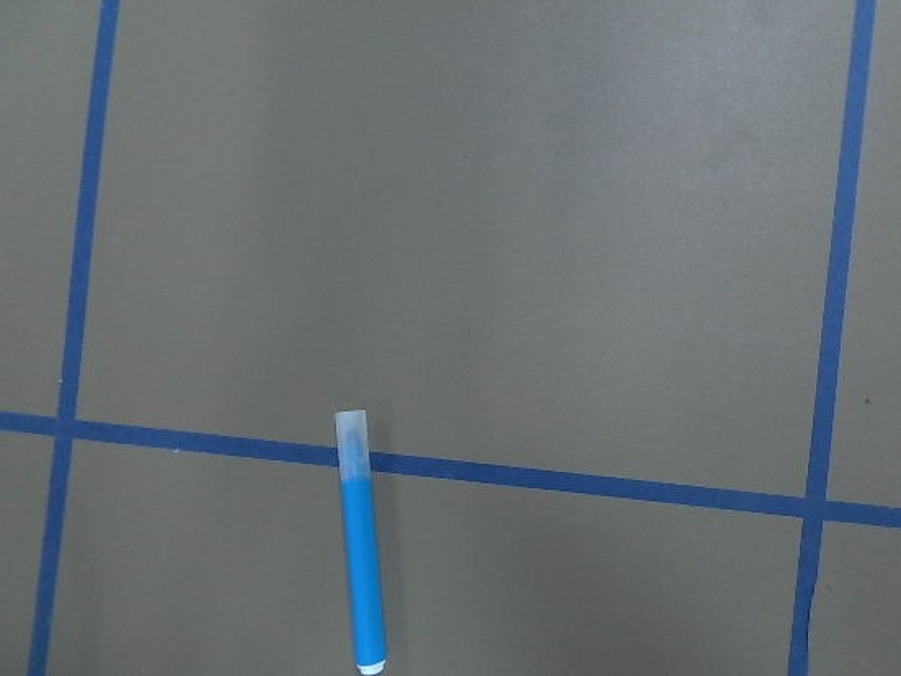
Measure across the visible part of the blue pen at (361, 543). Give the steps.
Real size ≈ 13.1 cm
Endpoints: (350, 412), (372, 672)
Size in the image = sqrt((372 - 350)^2 + (672 - 412)^2) = 261 px
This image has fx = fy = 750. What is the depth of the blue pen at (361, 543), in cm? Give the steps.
Depth = focal length * real size / size in the image = 750 * 13.1 / 261 = 37.6 cm
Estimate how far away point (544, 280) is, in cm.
39.1
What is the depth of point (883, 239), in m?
0.382
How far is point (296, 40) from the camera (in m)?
0.401
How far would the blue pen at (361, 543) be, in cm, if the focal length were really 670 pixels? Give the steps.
Depth = focal length * real size / size in the image = 670 * 13.1 / 261 = 33.6 cm
